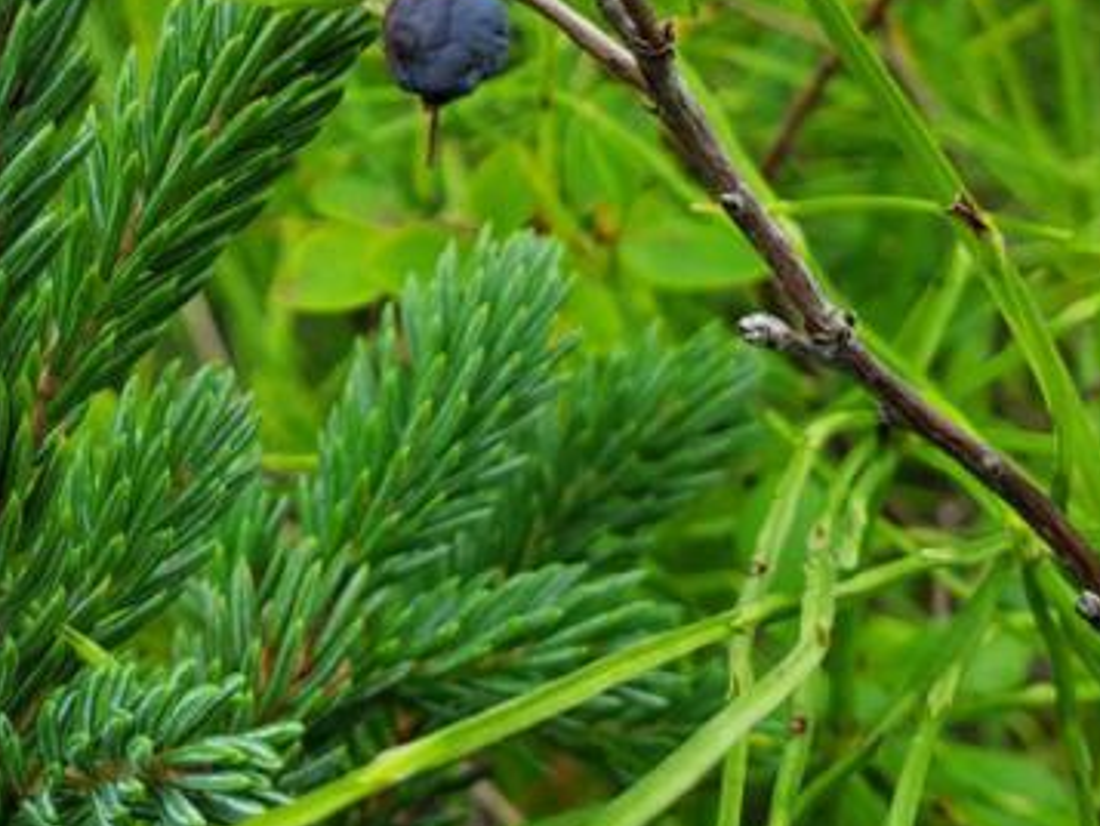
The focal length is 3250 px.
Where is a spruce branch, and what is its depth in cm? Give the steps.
Position in the image: (183, 177)
Endpoints: (38, 420), (288, 13)
Size in pixels = sqrt((288 - 38)^2 + (420 - 13)^2) = 478 px
Actual size: about 3.4 cm
Distance = focal length * actual size / size in pixels = 3250 * 3.4 / 478 = 23.1 cm
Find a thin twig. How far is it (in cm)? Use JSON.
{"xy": [774, 238], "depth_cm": 22.7}
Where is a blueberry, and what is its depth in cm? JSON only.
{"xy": [445, 38], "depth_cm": 22.0}
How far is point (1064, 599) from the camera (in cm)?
24.5
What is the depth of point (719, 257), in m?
0.33
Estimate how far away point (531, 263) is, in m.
0.26
